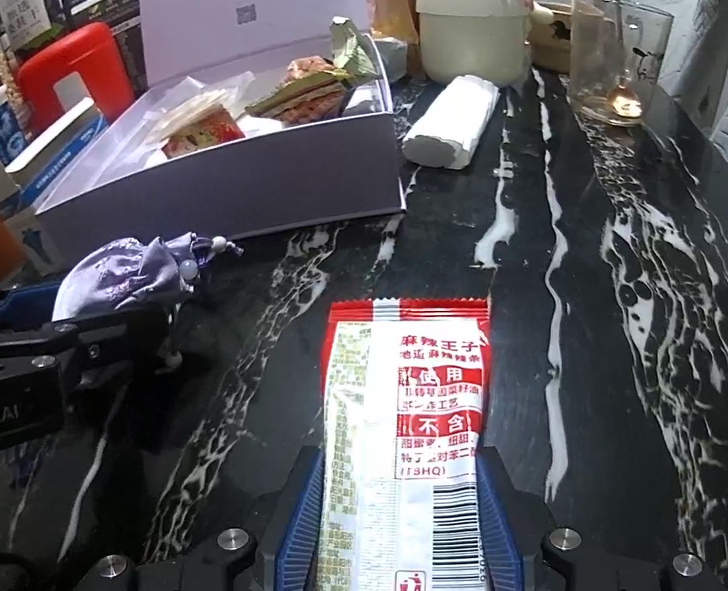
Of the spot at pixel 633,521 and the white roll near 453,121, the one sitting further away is the white roll near 453,121.
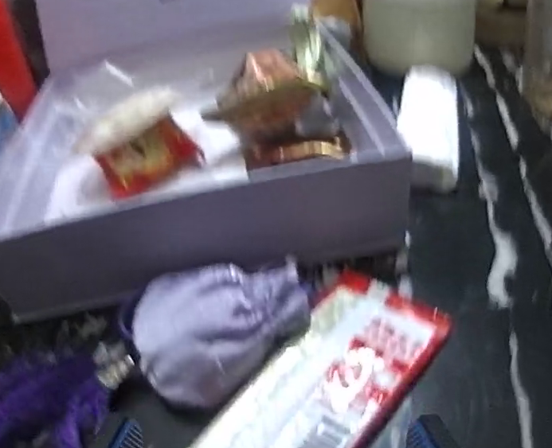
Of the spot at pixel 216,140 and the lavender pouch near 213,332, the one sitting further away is the spot at pixel 216,140.
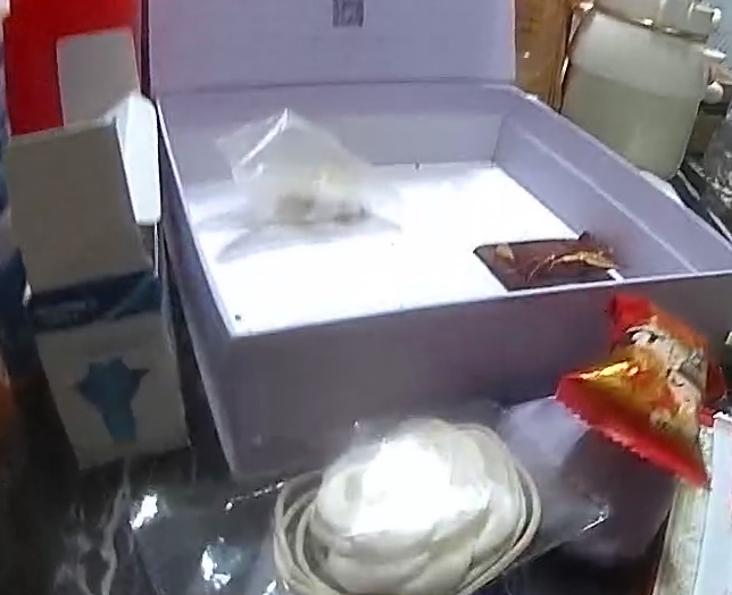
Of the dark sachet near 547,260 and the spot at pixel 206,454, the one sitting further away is the dark sachet near 547,260.
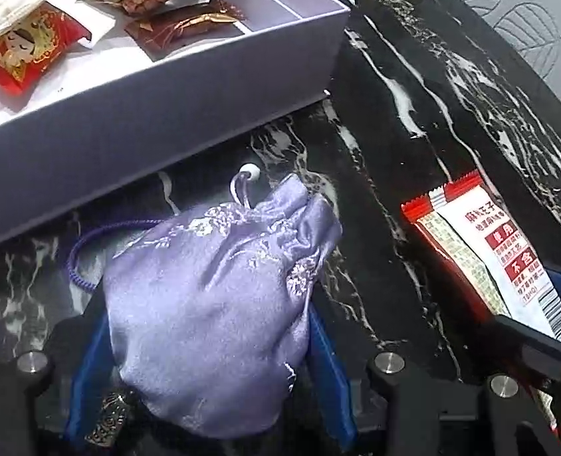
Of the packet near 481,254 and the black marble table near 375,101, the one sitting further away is the black marble table.
